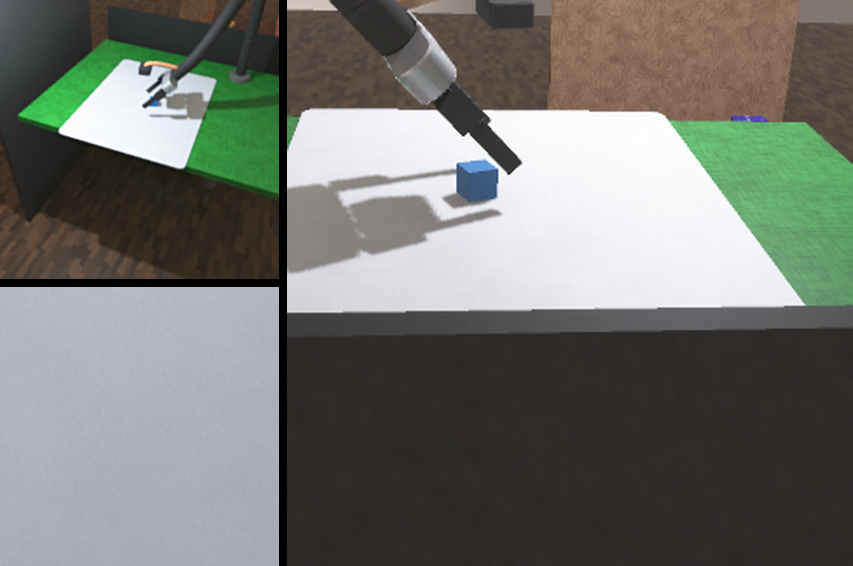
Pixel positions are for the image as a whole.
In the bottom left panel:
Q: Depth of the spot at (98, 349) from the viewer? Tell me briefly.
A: Approximately 15.6 centimetres.
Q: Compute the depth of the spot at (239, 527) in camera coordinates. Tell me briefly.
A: It's roughly 15.4 centimetres from the lens.
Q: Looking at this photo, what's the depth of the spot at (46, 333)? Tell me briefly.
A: The camera is 15.8 centimetres from the spot at (46, 333).
